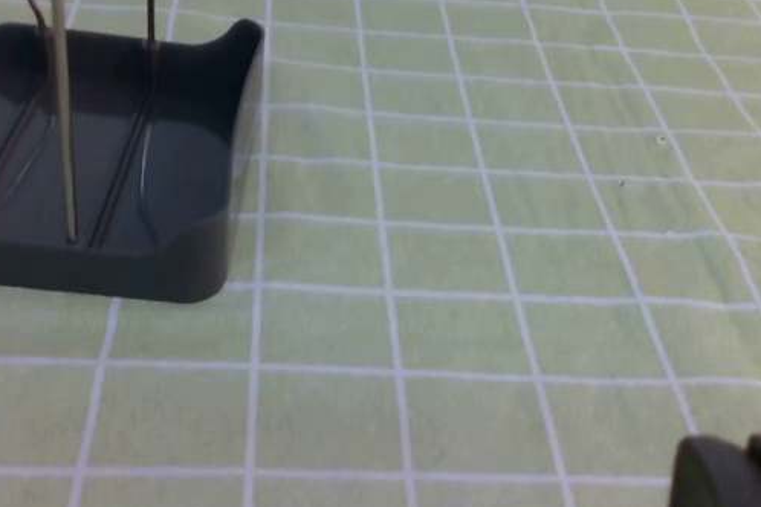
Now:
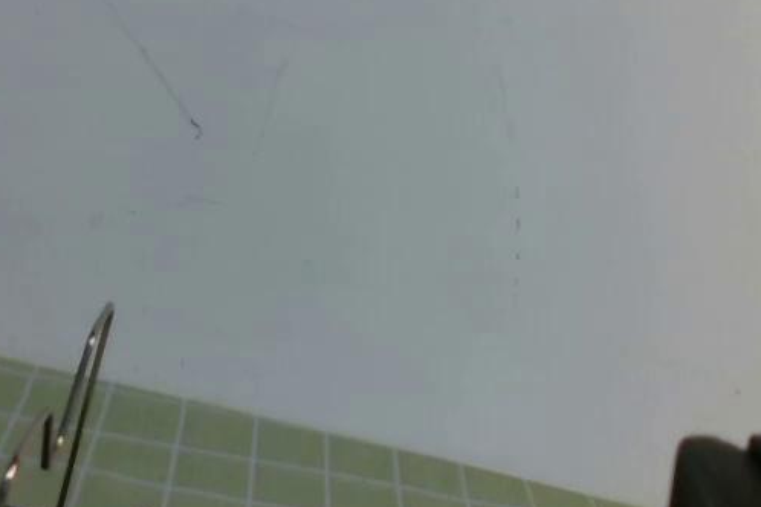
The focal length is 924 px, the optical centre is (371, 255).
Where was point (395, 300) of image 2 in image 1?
out of view
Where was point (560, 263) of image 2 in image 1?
out of view
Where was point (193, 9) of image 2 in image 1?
out of view
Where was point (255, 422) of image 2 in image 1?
out of view
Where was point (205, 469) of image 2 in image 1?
[305, 4]
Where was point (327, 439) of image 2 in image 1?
out of view
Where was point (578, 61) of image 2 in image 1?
out of view
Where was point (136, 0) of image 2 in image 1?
out of view
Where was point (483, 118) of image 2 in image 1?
out of view
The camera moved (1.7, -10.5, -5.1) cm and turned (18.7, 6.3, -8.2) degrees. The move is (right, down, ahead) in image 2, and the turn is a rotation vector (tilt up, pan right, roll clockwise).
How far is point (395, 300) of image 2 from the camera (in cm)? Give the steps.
Match in image 1: out of view, so can't triangulate
Estimated depth ≈ 60.4 cm
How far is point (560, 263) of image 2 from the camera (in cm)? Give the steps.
Match in image 1: out of view, so can't triangulate
Estimated depth ≈ 59.5 cm
